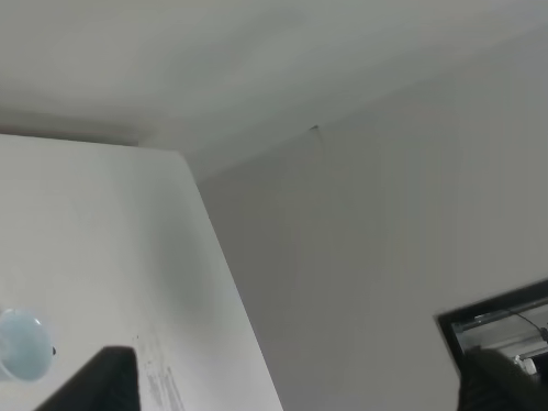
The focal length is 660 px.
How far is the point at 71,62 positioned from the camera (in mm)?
704

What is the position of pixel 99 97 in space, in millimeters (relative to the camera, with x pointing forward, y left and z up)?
(825, 214, 133)

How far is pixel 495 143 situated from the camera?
4.773ft

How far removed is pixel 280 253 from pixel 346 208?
191 millimetres

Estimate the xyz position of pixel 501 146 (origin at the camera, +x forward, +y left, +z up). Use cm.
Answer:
(145.3, -49.6, 12.8)

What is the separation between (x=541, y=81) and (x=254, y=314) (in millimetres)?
832

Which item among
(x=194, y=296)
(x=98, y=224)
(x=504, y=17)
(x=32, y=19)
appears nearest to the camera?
(x=32, y=19)

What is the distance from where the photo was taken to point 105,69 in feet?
2.488

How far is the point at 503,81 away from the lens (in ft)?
4.736

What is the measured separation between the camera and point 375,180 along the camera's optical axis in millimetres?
1518

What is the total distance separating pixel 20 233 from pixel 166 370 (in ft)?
0.740

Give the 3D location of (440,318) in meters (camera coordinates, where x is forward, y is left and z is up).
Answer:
(1.497, -0.376, -0.253)

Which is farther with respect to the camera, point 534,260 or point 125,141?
point 534,260

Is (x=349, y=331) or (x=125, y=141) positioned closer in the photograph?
(x=125, y=141)

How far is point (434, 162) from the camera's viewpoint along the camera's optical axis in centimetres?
148.6

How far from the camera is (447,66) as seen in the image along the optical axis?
1438mm

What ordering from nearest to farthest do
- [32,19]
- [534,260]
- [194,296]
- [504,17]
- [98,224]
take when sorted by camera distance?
[32,19], [98,224], [194,296], [504,17], [534,260]

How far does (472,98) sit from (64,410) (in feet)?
4.809

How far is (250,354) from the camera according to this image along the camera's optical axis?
94.3cm

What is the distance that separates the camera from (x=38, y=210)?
25.90 inches

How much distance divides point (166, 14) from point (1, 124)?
0.243 metres

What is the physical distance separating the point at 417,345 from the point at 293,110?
620 mm

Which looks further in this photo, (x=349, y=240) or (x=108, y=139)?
(x=349, y=240)
